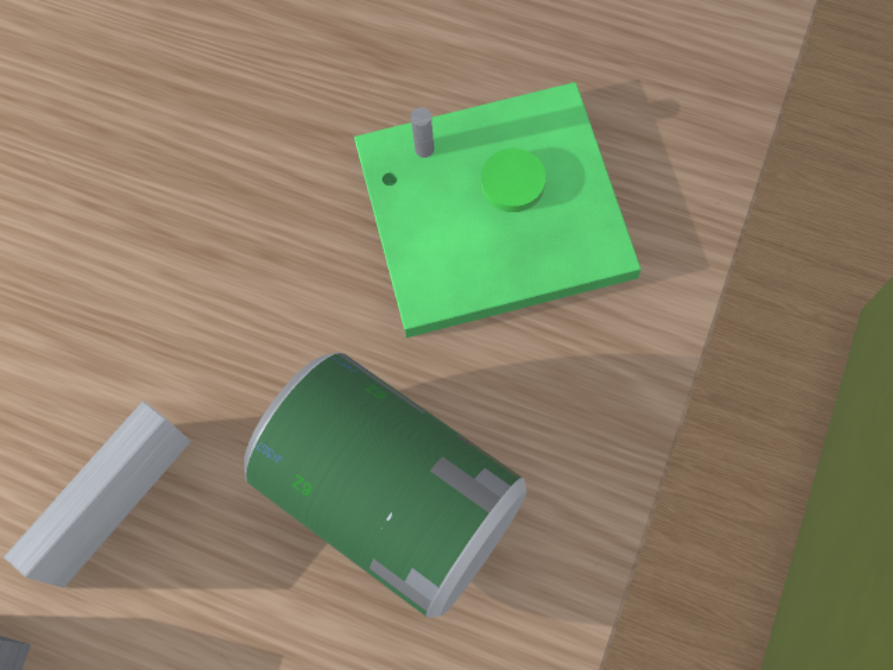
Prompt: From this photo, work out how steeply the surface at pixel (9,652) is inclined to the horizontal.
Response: 90 degrees.

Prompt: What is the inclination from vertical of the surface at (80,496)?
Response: 90 degrees.

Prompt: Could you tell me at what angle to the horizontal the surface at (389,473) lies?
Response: 0 degrees.

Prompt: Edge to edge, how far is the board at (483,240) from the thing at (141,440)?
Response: 11.9 cm.

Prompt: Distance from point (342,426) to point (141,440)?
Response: 9.9 cm.

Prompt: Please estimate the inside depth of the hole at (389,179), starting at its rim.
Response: 1.1 cm.

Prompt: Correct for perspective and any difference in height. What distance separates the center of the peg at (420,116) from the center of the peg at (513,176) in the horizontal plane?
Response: 5.1 cm.

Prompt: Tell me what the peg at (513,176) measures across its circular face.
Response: 3.3 cm.

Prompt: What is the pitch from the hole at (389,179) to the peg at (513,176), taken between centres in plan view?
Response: 6.5 cm.

